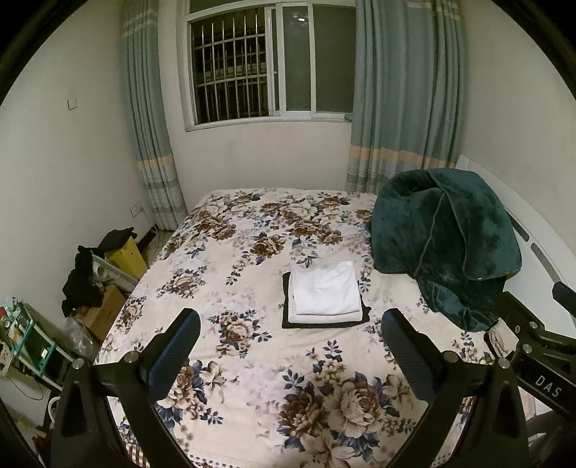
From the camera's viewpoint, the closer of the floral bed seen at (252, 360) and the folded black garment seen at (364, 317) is the floral bed.
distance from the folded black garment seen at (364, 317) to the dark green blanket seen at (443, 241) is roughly 51 cm
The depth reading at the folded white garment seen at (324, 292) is 74 cm.
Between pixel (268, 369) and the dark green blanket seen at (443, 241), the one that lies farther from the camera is the dark green blanket seen at (443, 241).
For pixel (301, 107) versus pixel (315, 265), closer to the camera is pixel (315, 265).
